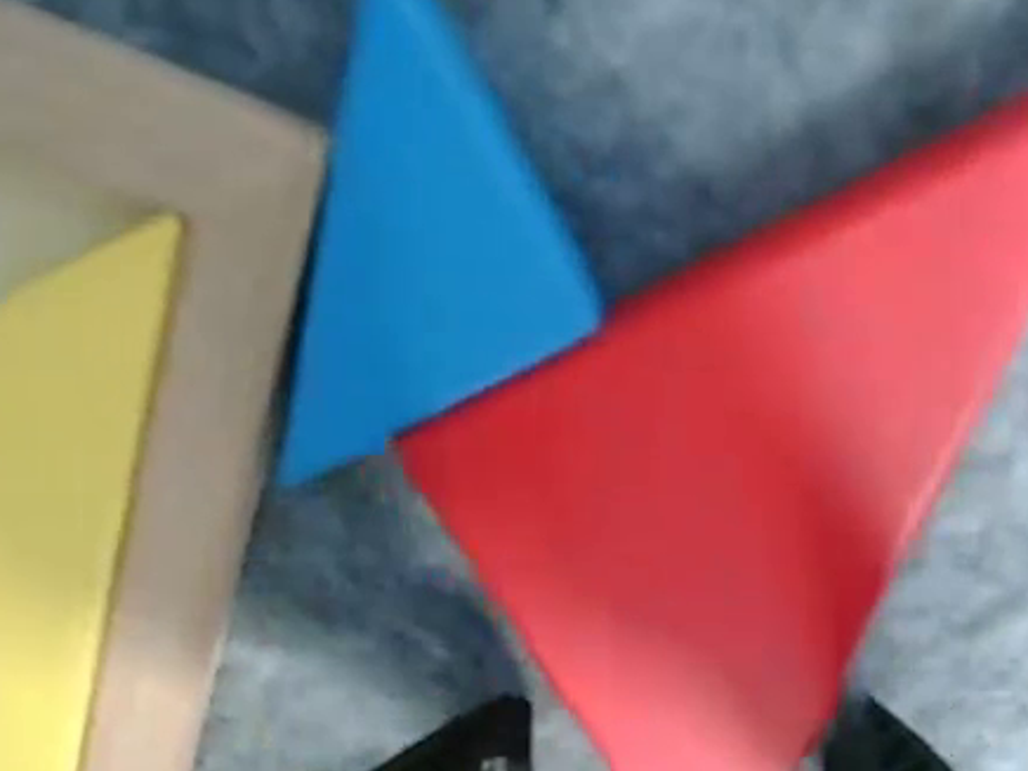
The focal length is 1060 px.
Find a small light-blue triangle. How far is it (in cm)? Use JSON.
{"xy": [449, 272], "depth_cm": 8.8}
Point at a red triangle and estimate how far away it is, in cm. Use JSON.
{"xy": [692, 501], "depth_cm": 9.7}
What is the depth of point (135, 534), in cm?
10.3
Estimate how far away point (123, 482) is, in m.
0.100
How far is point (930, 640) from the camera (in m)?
0.114
